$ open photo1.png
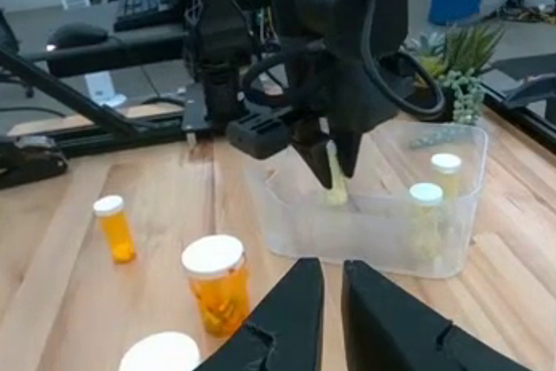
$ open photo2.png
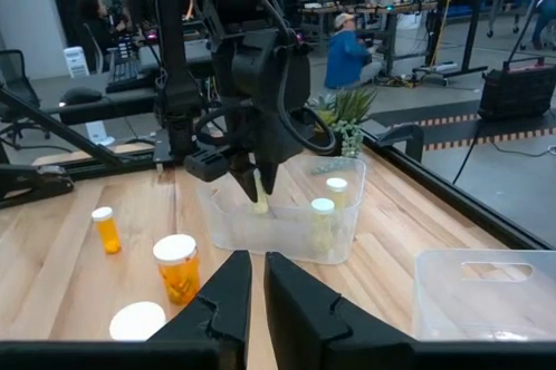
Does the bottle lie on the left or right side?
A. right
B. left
B
